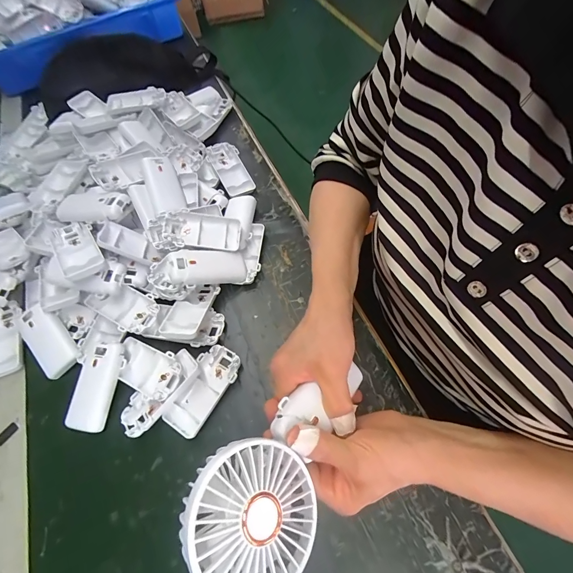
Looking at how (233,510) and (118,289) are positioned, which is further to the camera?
(118,289)

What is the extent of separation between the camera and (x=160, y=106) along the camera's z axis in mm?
528

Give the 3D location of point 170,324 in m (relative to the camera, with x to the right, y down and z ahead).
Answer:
(-0.131, 0.043, 0.348)

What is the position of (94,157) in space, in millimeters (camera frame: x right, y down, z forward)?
(-301, -202, 484)

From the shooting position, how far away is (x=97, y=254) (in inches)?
14.55

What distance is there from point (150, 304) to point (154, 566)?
25.1cm

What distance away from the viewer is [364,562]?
27.1cm

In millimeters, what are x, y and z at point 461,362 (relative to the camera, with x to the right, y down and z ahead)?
(140, 61, 247)

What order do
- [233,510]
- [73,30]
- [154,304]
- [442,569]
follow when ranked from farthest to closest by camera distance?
1. [73,30]
2. [154,304]
3. [442,569]
4. [233,510]

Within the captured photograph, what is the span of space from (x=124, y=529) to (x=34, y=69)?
91.4cm

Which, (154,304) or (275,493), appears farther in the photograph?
(154,304)

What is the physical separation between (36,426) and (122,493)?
126mm

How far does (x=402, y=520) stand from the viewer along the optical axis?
0.282 metres

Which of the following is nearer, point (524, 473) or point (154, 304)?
point (524, 473)

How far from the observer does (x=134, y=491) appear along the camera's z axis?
0.301 meters

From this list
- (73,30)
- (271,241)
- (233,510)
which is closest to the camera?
(233,510)

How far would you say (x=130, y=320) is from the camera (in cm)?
37.4

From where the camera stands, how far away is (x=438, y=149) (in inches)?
8.65

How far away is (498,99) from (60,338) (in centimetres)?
46.5

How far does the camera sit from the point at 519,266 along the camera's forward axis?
192 millimetres

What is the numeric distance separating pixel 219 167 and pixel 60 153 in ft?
0.874

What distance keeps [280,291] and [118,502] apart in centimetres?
27.1

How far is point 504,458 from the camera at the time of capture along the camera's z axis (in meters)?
0.237
